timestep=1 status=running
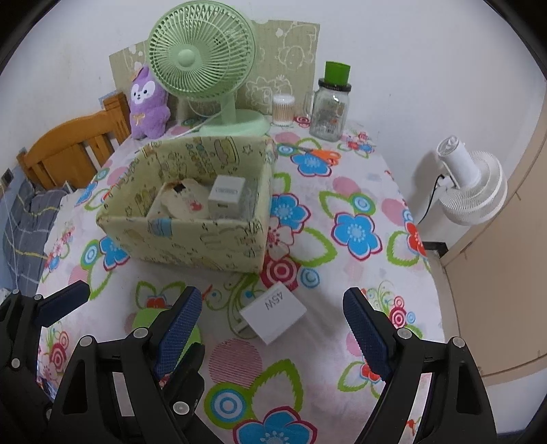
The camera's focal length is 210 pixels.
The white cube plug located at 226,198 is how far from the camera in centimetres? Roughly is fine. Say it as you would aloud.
Twenty-four centimetres
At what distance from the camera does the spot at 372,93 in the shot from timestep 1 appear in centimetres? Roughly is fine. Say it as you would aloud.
Forty-five centimetres
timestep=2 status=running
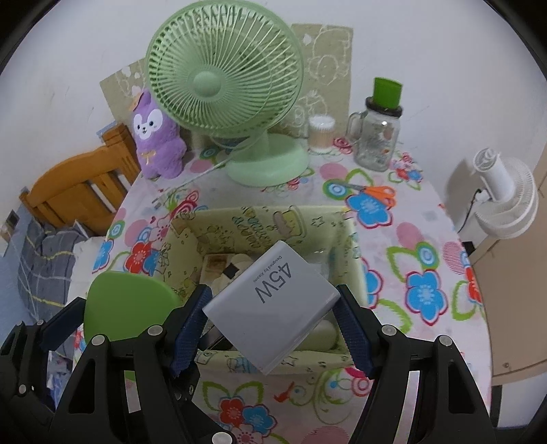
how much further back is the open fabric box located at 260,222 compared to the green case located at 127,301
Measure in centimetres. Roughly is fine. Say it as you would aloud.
Twelve centimetres
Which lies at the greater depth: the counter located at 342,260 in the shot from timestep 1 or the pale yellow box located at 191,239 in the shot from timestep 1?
The counter
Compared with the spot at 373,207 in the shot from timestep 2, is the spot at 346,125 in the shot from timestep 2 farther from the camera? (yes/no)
Yes
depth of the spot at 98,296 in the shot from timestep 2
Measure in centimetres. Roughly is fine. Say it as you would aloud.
Eleven centimetres
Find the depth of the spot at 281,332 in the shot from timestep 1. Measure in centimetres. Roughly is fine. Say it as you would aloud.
Nineteen centimetres
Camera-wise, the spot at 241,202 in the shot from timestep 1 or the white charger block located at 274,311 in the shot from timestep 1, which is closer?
The white charger block located at 274,311 in the shot from timestep 1
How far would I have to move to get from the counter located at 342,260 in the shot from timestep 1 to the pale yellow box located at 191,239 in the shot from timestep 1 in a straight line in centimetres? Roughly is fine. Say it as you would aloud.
Nineteen centimetres
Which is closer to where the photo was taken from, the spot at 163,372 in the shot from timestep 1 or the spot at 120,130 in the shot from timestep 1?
The spot at 163,372 in the shot from timestep 1
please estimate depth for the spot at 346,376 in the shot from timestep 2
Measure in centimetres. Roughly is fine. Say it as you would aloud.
Nineteen centimetres
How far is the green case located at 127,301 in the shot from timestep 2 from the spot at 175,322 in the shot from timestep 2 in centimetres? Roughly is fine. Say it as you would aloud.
Six centimetres
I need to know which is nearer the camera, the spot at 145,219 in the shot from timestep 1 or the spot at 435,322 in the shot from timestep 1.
The spot at 145,219 in the shot from timestep 1
